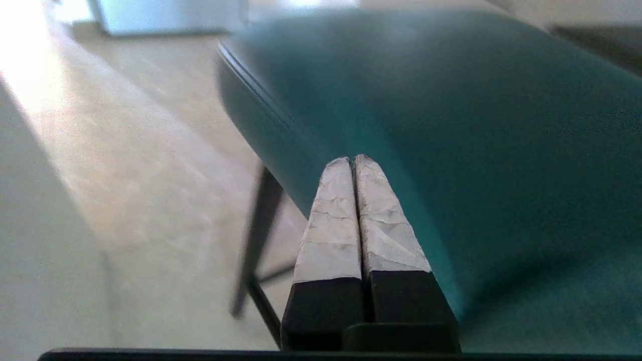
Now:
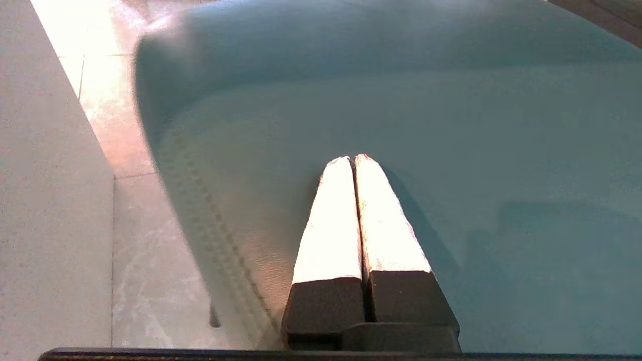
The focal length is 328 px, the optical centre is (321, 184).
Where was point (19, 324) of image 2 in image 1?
out of view
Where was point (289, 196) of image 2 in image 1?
out of view
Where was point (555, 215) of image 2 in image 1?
out of view
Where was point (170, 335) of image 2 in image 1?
out of view
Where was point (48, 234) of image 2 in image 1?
out of view
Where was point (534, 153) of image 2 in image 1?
out of view
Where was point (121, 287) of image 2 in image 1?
out of view
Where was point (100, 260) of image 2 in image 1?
out of view
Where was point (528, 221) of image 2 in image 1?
out of view
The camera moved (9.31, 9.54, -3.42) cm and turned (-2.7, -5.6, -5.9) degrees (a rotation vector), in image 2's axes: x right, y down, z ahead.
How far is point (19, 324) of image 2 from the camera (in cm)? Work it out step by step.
In image 1: out of view, so can't triangulate
Depth ≈ 32.8 cm
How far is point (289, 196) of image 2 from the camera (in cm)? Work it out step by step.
In image 1: out of view, so can't triangulate
Depth ≈ 15.5 cm
